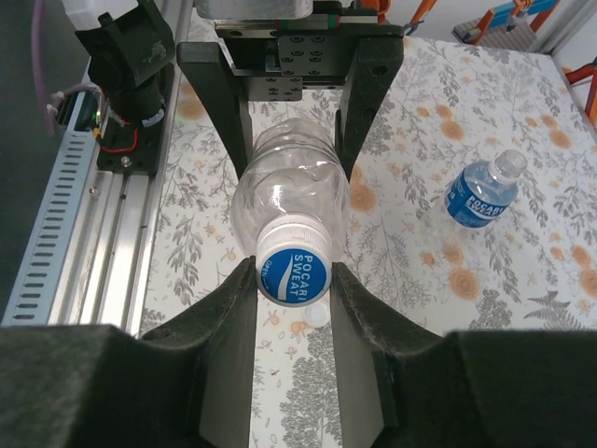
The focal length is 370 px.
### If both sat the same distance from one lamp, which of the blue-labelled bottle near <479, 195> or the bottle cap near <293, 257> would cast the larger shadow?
The blue-labelled bottle.

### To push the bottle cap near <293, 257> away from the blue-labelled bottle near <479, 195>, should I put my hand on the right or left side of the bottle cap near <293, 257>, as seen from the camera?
Right.

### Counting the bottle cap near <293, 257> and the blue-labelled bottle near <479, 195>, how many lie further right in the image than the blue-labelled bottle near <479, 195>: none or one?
None.

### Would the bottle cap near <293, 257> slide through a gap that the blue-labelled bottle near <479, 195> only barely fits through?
Yes.

